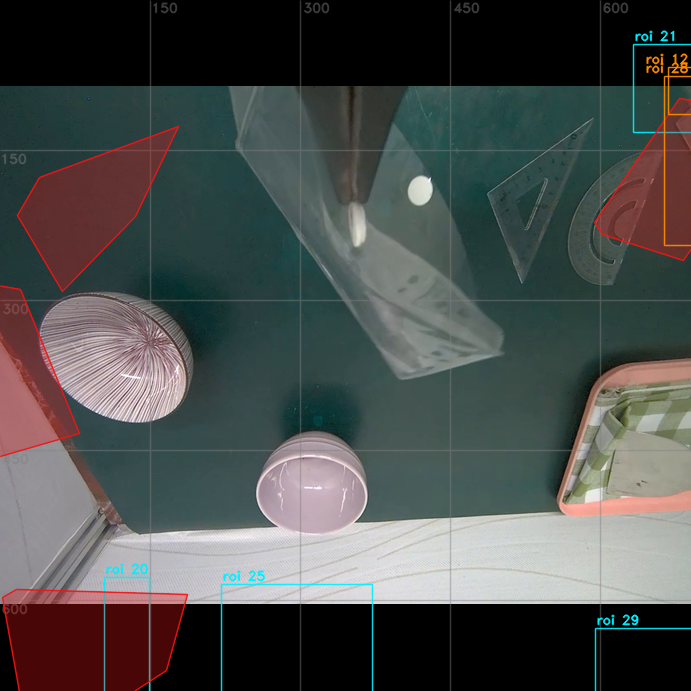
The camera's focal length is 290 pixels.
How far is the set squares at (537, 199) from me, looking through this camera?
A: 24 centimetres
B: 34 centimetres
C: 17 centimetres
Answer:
A
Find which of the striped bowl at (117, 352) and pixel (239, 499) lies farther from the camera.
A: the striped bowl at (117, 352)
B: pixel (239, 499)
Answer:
B
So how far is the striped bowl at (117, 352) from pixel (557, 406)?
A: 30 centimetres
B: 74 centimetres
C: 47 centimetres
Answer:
C
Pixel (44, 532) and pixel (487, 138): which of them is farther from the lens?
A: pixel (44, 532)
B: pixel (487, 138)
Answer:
A
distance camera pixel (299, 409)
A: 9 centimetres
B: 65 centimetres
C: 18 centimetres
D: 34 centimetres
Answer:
D
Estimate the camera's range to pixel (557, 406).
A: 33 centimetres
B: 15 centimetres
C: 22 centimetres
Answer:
A
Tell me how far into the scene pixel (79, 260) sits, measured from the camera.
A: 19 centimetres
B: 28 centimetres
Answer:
B
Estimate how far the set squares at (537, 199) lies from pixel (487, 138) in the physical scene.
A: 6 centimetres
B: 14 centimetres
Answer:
A
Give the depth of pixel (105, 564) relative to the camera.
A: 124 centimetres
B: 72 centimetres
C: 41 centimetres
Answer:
C
